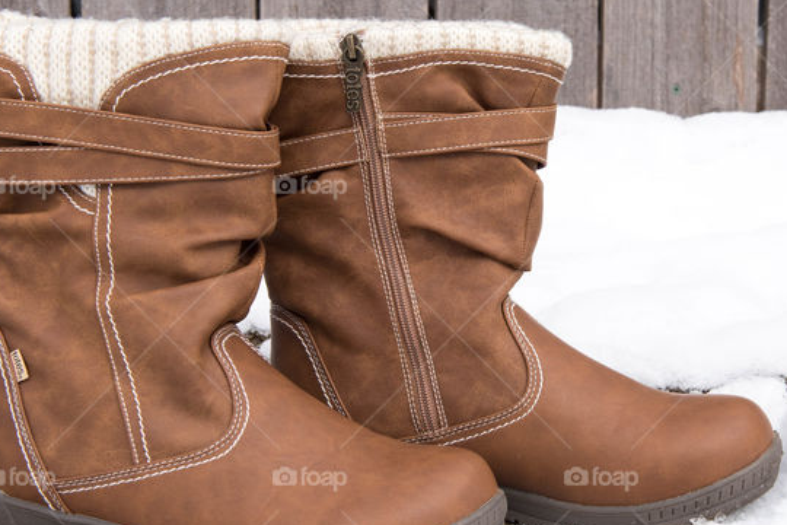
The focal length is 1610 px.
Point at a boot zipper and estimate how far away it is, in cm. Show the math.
Pixel: (389, 238)
Edges: (349, 34), (430, 430)
Span in pixels = sqrt((430 - 349)**2 + (430 - 34)**2) = 404 px
Physical span ~ 20.7 cm
Depth = focal length * physical span / span in pixels = 1610 * 20.7 / 404 = 82.5 cm
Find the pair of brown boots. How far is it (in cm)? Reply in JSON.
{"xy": [350, 290], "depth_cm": 83.2}
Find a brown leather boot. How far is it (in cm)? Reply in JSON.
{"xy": [155, 323], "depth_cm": 76.2}
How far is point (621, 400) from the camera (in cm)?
85.4
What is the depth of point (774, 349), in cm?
103.5
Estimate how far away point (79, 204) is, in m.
0.753
